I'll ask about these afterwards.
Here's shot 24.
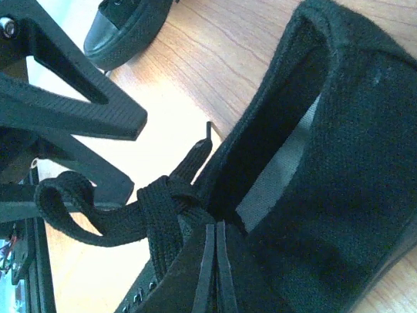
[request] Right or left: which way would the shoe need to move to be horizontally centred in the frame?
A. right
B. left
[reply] A
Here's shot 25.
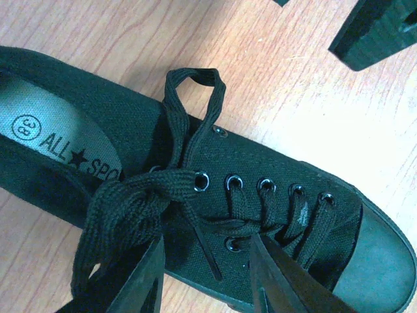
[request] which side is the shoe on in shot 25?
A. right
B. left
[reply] B
